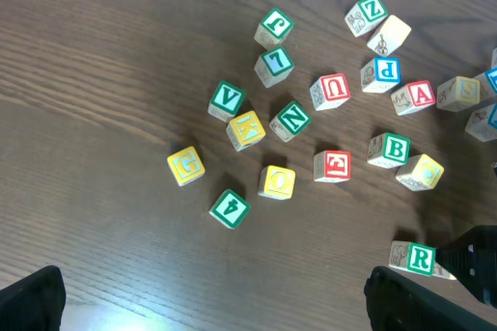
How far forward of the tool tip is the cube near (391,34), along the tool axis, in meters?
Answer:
0.33 meters in the pointing direction.
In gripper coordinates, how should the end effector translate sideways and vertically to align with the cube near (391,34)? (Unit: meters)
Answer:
The gripper should go 0.21 meters right and 0.06 meters up.
